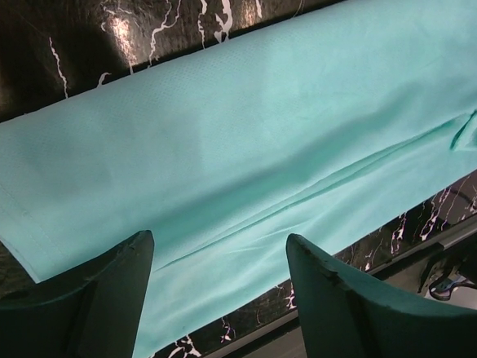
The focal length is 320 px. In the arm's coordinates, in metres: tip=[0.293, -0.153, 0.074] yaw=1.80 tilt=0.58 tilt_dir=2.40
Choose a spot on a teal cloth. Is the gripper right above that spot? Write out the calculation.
Teal cloth: pixel (315, 125)
Going straight down, the gripper lands at: (172, 182)
Gap right in the image: about 0.106 m
Gap up in the image: about 0.023 m
Image right, in the arm's axes = (cos(yaw), sin(yaw)) = (cos(1.80), sin(1.80)) = (-0.227, 0.974)
Image up, in the arm's axes = (-sin(yaw), cos(yaw)) = (-0.974, -0.227)
Move = gap right * image right + gap up * image up = 0.106 * (-0.227, 0.974) + 0.023 * (-0.974, -0.227) = (-0.046, 0.098) m
Target = tip + move = (0.293, -0.153) + (-0.046, 0.098) = (0.247, -0.055) m
Length of the move = sqrt((-0.046)^2 + 0.098^2) = 0.108 m
Lined up (within 0.02 m)? 0.108 >= 0.02, so no
